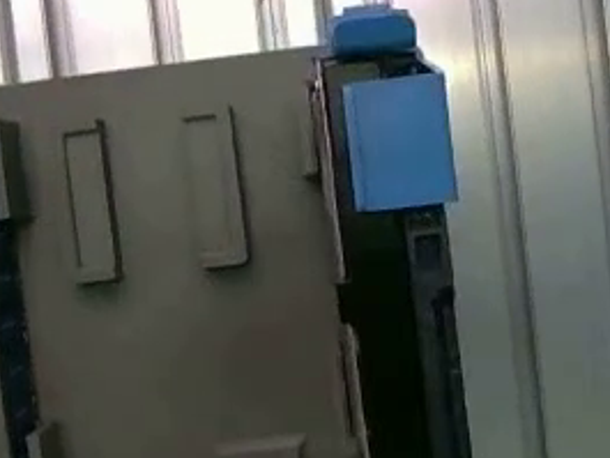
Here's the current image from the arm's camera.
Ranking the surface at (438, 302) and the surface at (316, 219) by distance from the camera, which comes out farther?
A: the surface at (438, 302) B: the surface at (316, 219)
B
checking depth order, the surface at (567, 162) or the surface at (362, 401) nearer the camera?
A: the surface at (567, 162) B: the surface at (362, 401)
B
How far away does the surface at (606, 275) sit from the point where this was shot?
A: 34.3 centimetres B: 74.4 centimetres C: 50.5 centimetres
A
